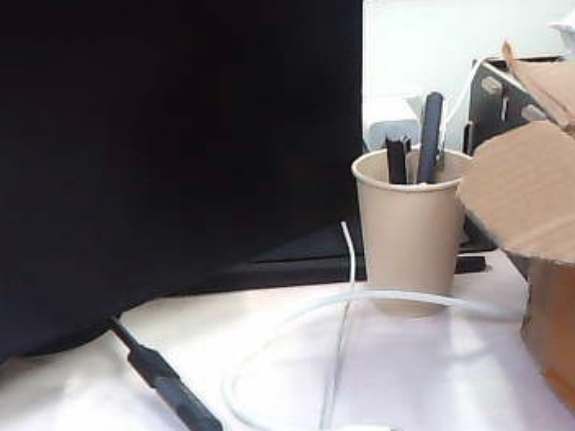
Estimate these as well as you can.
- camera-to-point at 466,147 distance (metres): 0.624
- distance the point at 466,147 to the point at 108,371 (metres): 0.351
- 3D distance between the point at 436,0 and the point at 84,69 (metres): 0.365
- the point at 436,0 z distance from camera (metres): 0.622
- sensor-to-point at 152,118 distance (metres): 0.378
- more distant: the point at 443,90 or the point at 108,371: point at 443,90
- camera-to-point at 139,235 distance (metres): 0.395
